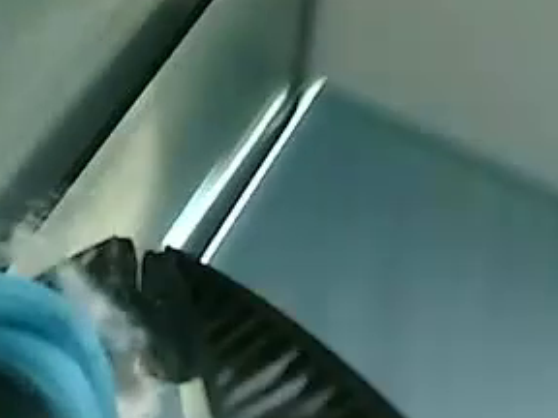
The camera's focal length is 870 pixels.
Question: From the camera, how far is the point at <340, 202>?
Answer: 6.0 ft.

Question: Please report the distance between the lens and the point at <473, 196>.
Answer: 5.9 ft.

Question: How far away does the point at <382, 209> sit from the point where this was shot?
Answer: 6.0 ft.

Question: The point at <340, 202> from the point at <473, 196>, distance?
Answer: 0.9 ft.

